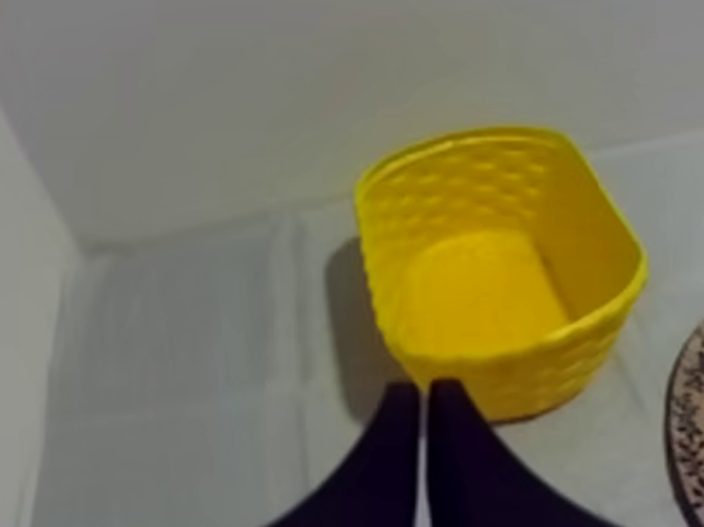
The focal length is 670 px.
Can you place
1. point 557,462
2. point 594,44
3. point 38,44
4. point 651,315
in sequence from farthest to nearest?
point 594,44, point 38,44, point 651,315, point 557,462

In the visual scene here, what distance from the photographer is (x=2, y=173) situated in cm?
59.8

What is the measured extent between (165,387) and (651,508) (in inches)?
16.44

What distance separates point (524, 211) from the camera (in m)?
0.60

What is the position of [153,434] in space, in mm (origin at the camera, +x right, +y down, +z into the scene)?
(-173, 147, 547)

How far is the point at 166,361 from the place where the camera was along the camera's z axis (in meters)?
0.60

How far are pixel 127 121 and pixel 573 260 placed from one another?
0.45 metres

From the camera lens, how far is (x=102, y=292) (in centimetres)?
68.8

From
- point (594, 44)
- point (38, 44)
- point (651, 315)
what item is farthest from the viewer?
point (594, 44)

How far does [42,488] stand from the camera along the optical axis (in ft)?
1.73

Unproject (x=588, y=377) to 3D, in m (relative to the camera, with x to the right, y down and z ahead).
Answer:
(0.177, 0.086, 0.475)

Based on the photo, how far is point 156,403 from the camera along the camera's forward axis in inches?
22.52

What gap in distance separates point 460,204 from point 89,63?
0.38 m

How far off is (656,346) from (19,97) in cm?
64.1

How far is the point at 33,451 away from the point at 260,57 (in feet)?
1.40

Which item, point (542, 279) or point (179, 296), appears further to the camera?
point (179, 296)

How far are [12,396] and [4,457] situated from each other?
0.06 m

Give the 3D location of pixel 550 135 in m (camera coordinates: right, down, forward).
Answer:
(0.169, -0.110, 0.548)

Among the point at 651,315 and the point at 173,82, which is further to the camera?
the point at 173,82

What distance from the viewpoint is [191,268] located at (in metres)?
0.69

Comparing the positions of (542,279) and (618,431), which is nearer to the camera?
(618,431)

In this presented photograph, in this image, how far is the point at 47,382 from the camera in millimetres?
614

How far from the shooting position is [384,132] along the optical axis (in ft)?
2.19
